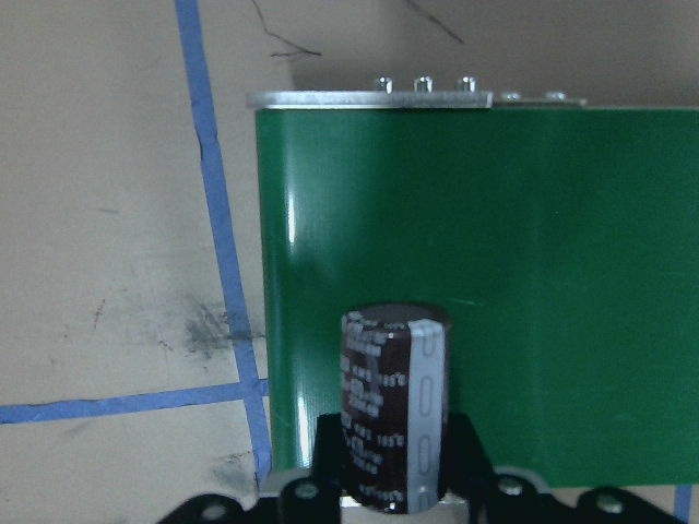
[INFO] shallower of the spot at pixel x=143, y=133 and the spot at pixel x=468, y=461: The spot at pixel x=468, y=461
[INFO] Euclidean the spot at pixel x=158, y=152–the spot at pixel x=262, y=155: 90 millimeters
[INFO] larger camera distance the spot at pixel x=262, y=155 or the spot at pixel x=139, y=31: The spot at pixel x=139, y=31
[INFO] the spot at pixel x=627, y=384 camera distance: 195 millimeters
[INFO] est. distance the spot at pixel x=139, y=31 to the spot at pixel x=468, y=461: 222 millimeters
